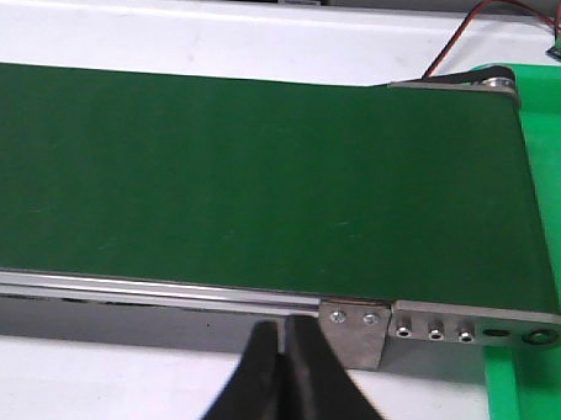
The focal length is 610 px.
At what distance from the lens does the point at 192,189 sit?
12.69 inches

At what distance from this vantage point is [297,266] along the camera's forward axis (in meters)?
0.293

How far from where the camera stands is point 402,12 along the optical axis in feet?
1.758

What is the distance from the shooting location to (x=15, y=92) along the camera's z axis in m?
0.366

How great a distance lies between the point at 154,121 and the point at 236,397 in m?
0.287

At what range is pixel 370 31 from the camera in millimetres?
520

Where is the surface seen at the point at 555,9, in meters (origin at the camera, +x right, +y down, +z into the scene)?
(0.237, -0.174, 0.526)

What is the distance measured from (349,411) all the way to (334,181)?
9.88 inches

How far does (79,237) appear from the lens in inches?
11.90

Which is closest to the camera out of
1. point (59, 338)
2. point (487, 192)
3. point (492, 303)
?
point (492, 303)

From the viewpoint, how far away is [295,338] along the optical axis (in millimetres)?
102

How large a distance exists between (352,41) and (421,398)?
0.307 meters

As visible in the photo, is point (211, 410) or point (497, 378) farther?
point (497, 378)

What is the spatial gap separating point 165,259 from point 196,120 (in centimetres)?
9.7

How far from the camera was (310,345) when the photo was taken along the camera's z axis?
0.327 feet

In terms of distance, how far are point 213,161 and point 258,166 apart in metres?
0.025

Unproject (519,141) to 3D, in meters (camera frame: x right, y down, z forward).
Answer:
(0.135, -0.039, 0.344)

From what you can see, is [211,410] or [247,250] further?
[247,250]

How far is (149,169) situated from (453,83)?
0.642 ft

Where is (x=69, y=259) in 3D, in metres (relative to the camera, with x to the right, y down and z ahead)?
(-0.102, 0.024, 0.295)

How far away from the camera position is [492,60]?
1.628ft

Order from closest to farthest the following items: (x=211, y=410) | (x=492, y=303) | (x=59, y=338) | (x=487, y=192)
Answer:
1. (x=211, y=410)
2. (x=492, y=303)
3. (x=487, y=192)
4. (x=59, y=338)
